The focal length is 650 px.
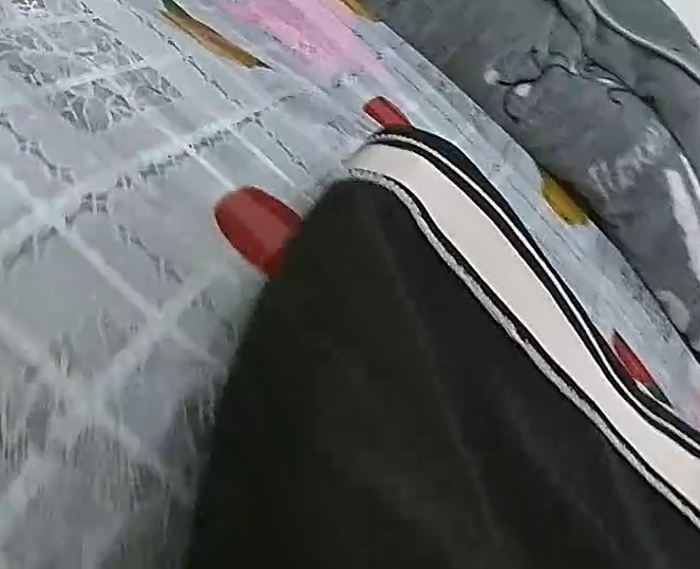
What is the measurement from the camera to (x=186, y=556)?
115 millimetres

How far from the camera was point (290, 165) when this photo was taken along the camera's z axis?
26.4 centimetres

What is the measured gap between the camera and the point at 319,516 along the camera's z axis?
4.73 inches

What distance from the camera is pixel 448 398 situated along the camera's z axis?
174 mm

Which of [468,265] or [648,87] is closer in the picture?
[468,265]

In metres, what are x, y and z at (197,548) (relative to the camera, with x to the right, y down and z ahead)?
(-0.030, 0.048, 0.113)

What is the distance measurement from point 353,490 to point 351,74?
14.51 inches

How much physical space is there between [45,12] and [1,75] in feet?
0.220

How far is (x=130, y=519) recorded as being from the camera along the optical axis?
4.34 inches

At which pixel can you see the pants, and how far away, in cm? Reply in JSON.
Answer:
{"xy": [451, 560], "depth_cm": 12.8}

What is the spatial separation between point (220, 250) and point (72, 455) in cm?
8.9

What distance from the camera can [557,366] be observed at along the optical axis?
23.4 cm

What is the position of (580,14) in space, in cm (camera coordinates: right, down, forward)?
(20.2, -27.4, 56.1)

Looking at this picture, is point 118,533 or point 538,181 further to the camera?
point 538,181

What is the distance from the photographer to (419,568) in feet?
0.400

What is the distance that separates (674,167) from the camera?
0.521m

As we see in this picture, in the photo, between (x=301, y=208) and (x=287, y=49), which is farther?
(x=287, y=49)

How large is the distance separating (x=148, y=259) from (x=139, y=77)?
4.22 inches
